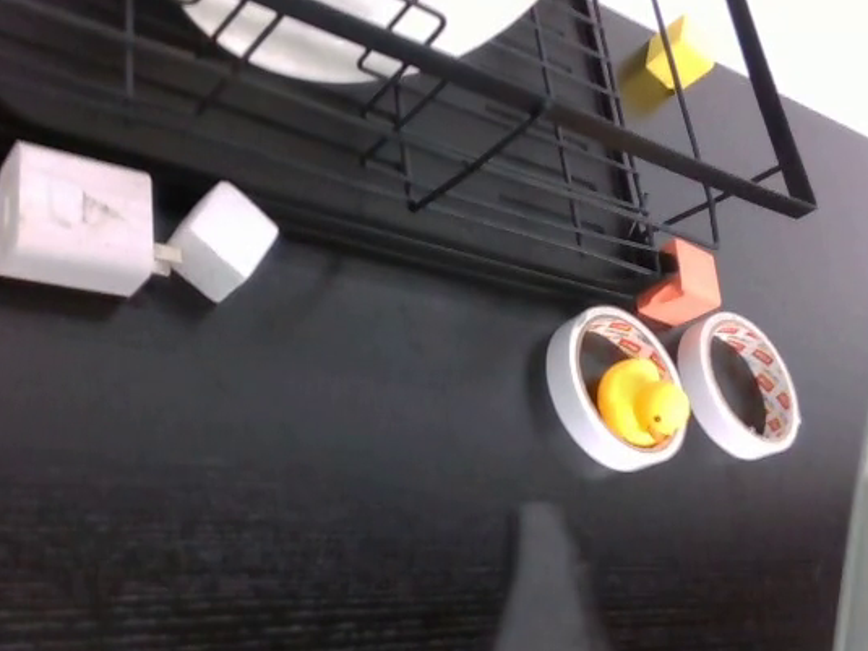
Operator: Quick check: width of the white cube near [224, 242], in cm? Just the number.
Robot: 3.8
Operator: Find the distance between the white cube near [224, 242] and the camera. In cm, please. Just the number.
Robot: 42.9
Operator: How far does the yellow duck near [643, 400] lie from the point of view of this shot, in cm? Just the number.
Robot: 54.5
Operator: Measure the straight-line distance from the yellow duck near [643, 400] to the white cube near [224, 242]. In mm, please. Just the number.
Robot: 254
